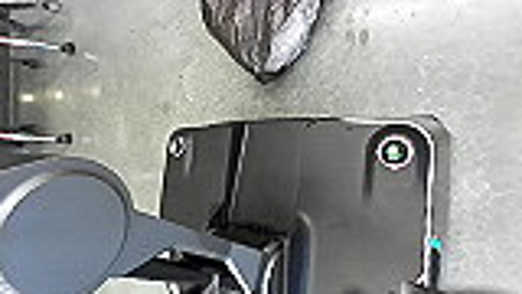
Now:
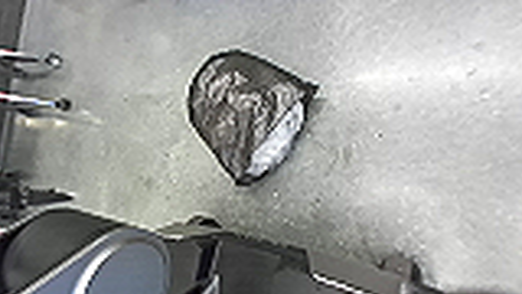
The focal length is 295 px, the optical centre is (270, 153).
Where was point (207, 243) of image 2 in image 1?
[236, 124]
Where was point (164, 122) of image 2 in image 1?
[175, 45]
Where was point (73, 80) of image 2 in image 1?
[75, 22]
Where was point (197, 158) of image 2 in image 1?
[212, 73]
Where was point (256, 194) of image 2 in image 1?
[275, 95]
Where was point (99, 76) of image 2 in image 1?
[101, 13]
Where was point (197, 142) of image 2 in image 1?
[210, 57]
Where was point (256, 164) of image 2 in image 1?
[274, 57]
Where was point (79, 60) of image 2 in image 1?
[78, 0]
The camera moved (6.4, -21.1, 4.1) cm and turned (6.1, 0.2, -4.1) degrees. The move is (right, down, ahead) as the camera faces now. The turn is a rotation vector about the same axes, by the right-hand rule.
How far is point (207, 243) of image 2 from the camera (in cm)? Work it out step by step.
In image 1: (236, 124)
Lens distortion: small
With the camera's turn undone = (236, 124) rotated by (-6.1, -0.2, 4.1) degrees = (236, 153)
Parallax in y = 153 − 243 = -90 px
Pixels from centre = 153 − 153 = 0 px
Depth = (focal length × move down − pixels from centre × move ahead) ÷ parallax = (295 × (-21.1) − 0 × 4.1) ÷ (-90) = (-6224.5 − 0) ÷ (-90) = -6224.5 ÷ (-90) = 69.2 cm
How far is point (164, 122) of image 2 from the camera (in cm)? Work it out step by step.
In image 1: (175, 45)
Lens distortion: small
With the camera's turn undone = (175, 45) rotated by (-6.1, -0.2, 4.1) degrees = (184, 73)
Parallax in y = 73 − 122 = -49 px
Pixels from centre = 73 − 153 = -80 px
Depth = (focal length × move down − pixels from centre × move ahead) ÷ parallax = (295 × (-21.1) − (-80) × 4.1) ÷ (-49) = (-6224.5 − (-328)) ÷ (-49) = -5896.5 ÷ (-49) = 120.3 cm
